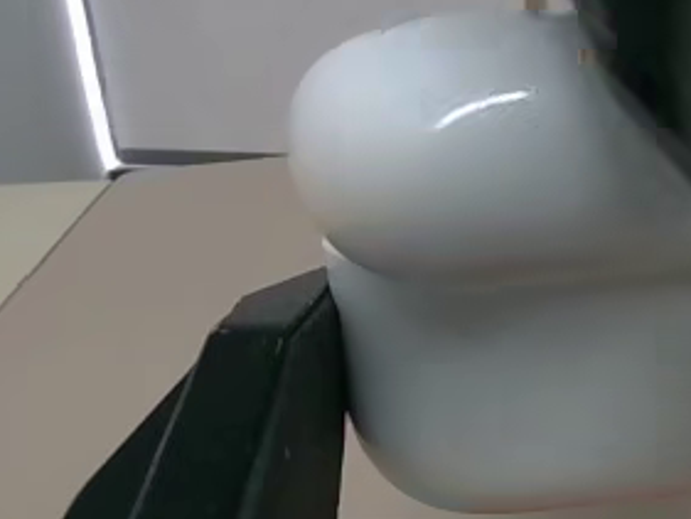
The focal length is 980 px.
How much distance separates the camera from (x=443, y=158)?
0.071 m

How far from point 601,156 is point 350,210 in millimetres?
19

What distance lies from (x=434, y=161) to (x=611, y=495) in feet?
0.126

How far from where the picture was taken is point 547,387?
0.084m

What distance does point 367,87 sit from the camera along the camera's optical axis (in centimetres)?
7.5

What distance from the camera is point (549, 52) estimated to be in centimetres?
7.2

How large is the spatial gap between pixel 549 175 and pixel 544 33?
0.039 ft

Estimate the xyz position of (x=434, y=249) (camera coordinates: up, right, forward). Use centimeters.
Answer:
(0.1, 0.7, 7.4)

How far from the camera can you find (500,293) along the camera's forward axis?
8.1cm

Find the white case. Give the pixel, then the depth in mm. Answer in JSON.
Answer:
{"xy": [552, 318], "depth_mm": 81}

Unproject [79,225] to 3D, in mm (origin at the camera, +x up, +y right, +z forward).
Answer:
(20, -150, 587)

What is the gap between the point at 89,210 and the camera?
60.8 cm

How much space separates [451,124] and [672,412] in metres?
0.034

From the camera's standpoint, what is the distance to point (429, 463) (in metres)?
0.090

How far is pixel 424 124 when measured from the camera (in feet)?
0.234
